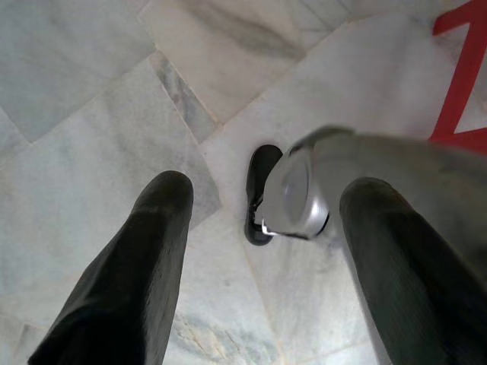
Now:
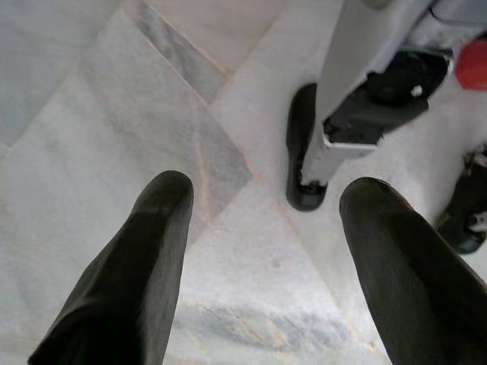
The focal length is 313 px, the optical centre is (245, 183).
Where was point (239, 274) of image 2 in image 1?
[194, 286]
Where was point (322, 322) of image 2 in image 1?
[256, 341]
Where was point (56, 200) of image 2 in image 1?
[56, 194]
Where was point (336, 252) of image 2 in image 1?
[278, 282]
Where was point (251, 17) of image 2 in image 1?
[245, 86]
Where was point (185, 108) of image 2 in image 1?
[180, 142]
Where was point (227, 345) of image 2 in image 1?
[171, 348]
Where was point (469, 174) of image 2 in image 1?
hidden
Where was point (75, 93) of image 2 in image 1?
[95, 113]
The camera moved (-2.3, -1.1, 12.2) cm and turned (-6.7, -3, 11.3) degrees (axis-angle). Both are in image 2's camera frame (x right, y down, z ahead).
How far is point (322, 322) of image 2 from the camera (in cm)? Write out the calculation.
In image 1: (256, 341)
Lens distortion: small
With the camera's turn undone = (256, 341) rotated by (6.7, 3, -11.3) degrees = (297, 292)
Parallax in y = 292 - 322 = -30 px
Pixels from centre = 292 - 183 = 109 px
Depth = (focal length * move down - pixels from centre * move ahead) / parallax = (313 * (-1.1) - 109 * 12.2) / (-30) = (-344.3 - 1329.8) / (-30) = -1674.1 / (-30) = 55.8 cm
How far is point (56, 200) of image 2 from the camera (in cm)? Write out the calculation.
In image 1: (56, 194)
Lens distortion: small
With the camera's turn undone = (56, 194) rotated by (6.7, 3, -11.3) degrees = (80, 192)
Parallax in x = 80 - 56 = 24 px
Pixels from centre = 80 - 245 = -165 px
Depth = (focal length * move right - pixels from centre * move ahead) / parallax = (313 * (-2.3) - (-165) * 12.2) / 24 = (-719.9 - (-2013)) / 24 = 1293.1 / 24 = 53.9 cm
